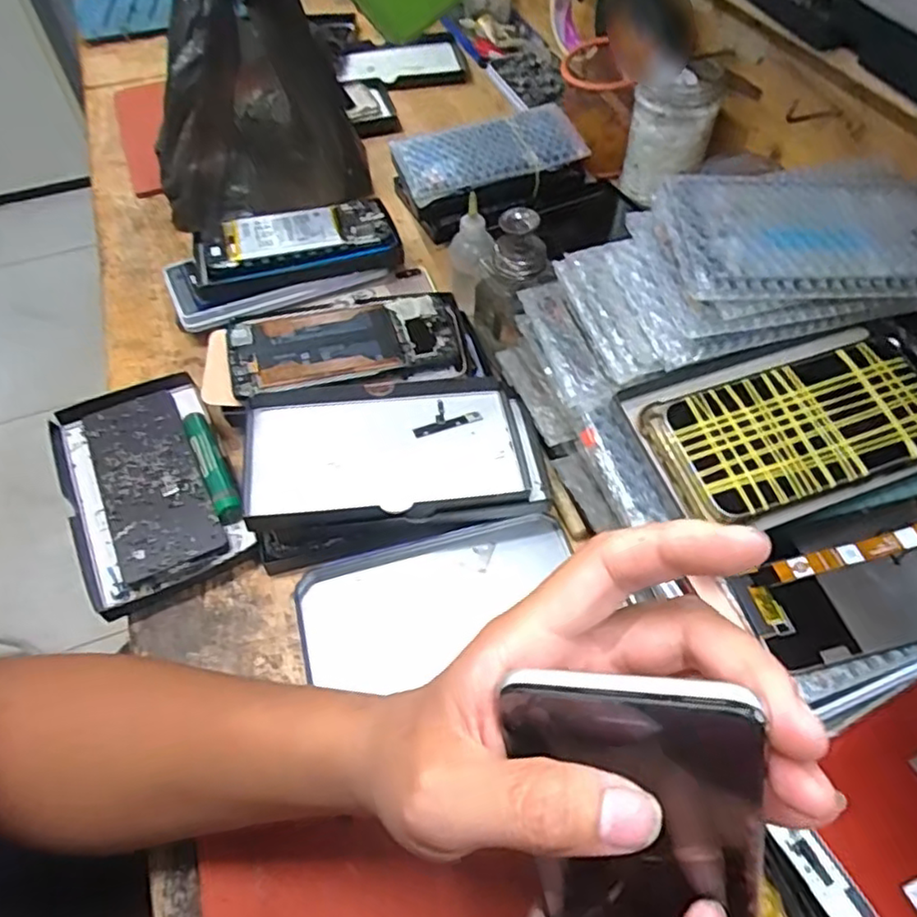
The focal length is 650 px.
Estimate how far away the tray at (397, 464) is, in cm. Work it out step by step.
Endpoints: (242, 499), (534, 427)
True size ≈ 20.3 cm
Size in the image = √((534 - 242)² + (499 - 427)²) = 301 px
Distance = focal length × true size / size in the image = 650 × 20.3 / 301 = 43.8 cm
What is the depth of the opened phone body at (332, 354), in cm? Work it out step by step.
Endpoints: (228, 360), (460, 331)
True size ≈ 17.8 cm
Size in the image = √((460 - 228)² + (360 - 331)²) = 234 px
Distance = focal length × true size / size in the image = 650 × 17.8 / 234 = 49.4 cm
